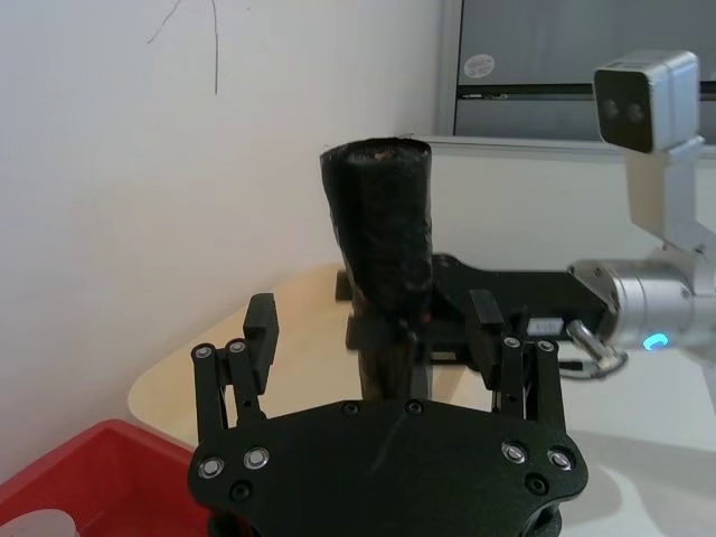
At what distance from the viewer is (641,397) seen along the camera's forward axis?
47.5 centimetres

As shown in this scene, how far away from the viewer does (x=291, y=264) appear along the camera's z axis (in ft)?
1.964

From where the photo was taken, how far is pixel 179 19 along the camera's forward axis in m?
0.361

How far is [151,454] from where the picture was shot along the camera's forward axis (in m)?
0.314

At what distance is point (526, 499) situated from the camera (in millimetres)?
88

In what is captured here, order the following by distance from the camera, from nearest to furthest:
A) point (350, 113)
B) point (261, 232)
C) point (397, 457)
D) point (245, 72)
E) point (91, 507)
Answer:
point (397, 457), point (91, 507), point (245, 72), point (261, 232), point (350, 113)

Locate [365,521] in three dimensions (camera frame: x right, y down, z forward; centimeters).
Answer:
(0.2, 4.9, 8.5)

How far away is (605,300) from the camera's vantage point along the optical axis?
0.247 m

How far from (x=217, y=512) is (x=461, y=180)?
740mm

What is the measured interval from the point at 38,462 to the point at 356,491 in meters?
0.313

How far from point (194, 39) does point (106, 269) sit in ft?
0.692

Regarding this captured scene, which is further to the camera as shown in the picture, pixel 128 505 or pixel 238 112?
pixel 238 112

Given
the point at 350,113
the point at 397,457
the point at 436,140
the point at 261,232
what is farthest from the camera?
the point at 436,140

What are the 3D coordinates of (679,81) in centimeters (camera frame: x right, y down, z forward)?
(15.4, -9.0, 20.7)

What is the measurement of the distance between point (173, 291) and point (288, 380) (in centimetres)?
18.7

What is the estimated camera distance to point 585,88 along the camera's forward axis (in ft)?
2.634

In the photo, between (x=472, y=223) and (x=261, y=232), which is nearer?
(x=261, y=232)

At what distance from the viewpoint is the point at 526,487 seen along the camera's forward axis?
3.59 inches

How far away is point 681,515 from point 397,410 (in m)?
0.370

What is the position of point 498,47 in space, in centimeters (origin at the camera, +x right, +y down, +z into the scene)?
(27.2, -42.8, 84.0)

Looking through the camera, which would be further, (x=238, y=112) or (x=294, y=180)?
(x=294, y=180)

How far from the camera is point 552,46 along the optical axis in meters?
0.805

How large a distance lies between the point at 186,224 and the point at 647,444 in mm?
489
